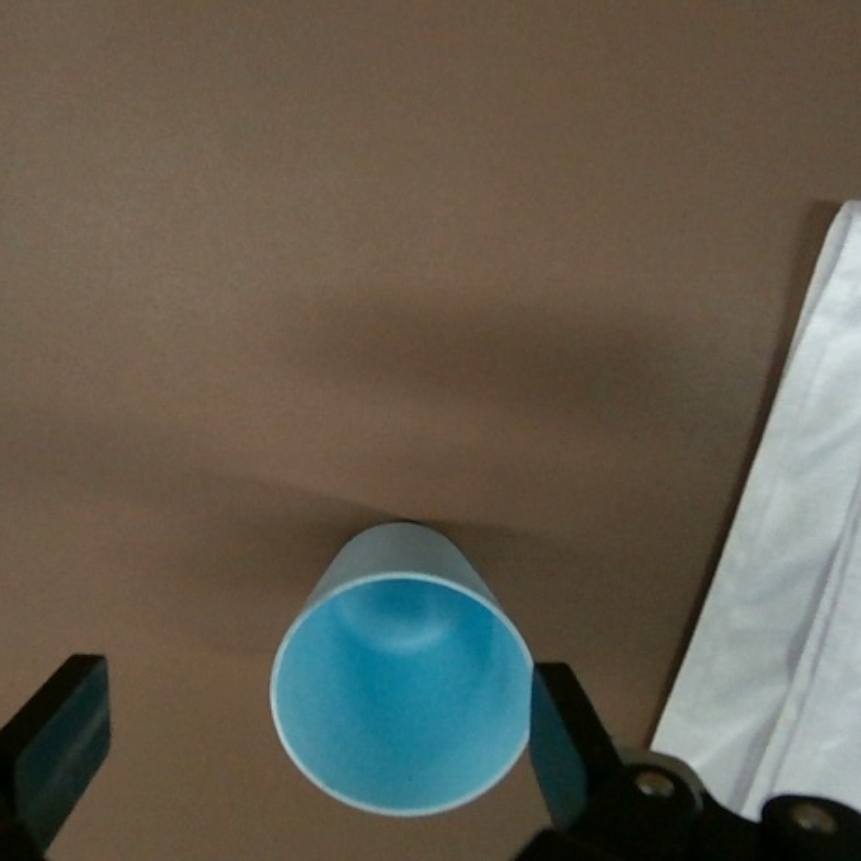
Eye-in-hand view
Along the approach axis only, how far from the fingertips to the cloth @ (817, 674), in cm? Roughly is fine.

12

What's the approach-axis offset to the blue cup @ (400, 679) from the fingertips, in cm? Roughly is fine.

11

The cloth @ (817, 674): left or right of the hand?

right

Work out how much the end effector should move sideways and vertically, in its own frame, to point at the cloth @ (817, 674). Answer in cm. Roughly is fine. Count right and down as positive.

(19, 5)

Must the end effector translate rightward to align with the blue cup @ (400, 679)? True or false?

true

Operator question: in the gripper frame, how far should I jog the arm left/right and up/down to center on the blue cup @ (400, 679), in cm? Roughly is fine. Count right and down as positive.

(2, 4)

